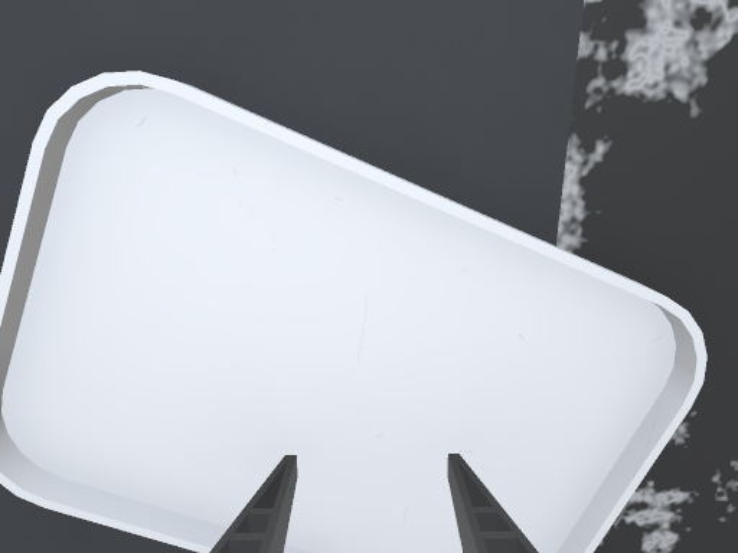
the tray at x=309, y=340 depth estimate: 12.8 cm.
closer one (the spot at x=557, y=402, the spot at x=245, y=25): The spot at x=245, y=25.
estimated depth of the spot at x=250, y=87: 11.3 cm.
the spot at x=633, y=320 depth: 13.1 cm.
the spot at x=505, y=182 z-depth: 12.2 cm.
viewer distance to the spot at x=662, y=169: 12.4 cm.
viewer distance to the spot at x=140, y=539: 14.7 cm.
